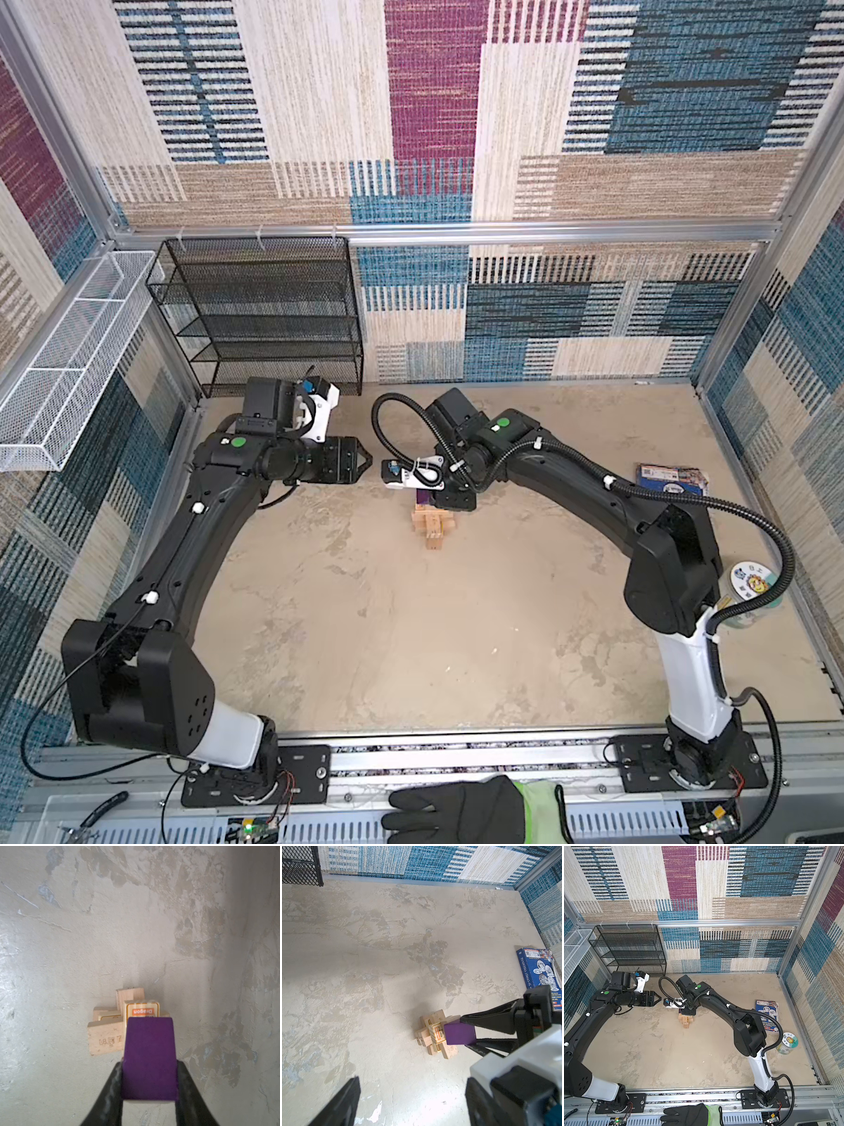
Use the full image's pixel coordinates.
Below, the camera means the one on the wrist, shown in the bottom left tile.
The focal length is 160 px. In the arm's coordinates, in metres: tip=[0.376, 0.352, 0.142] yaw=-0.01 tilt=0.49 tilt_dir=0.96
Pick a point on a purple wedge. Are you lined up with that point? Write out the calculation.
Purple wedge: pixel (149, 1059)
Where the gripper would land: (147, 1074)
Offset right in the image ≈ -0.001 m
Offset up in the image ≈ 0.012 m
Image right, in the arm's axes = (cos(yaw), sin(yaw)) = (cos(-0.01), sin(-0.01)) = (1.000, -0.010)
Image up, in the arm's axes = (-sin(yaw), cos(yaw)) = (0.010, 1.000)
Move = offset right * image right + offset up * image up = -0.001 * (1.000, -0.010) + 0.012 * (0.010, 1.000) = (-0.001, 0.012) m
Target = tip + move = (0.376, 0.352) + (-0.001, 0.012) = (0.375, 0.364) m
Length of the move = sqrt((-0.001)^2 + 0.012^2) = 0.012 m
Lined up (within 0.02 m)? 0.012 < 0.02, so yes
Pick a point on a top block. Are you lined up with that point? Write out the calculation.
Top block: pixel (142, 1010)
Where the gripper would land: (147, 1074)
Offset right in the image ≈ 0.007 m, ignoring height (the point only appears left of the landing spot because of the viewpoint)
Offset up in the image ≈ 0.027 m
Image right, in the arm's axes = (cos(yaw), sin(yaw)) = (cos(-0.01), sin(-0.01)) = (1.000, -0.010)
Image up, in the arm's axes = (-sin(yaw), cos(yaw)) = (0.010, 1.000)
Move = offset right * image right + offset up * image up = 0.007 * (1.000, -0.010) + 0.027 * (0.010, 1.000) = (0.007, 0.027) m
Target = tip + move = (0.376, 0.352) + (0.007, 0.027) = (0.383, 0.379) m
Length of the move = sqrt(0.007^2 + 0.027^2) = 0.028 m
Lined up (within 0.02 m)? 0.028 >= 0.02, so no
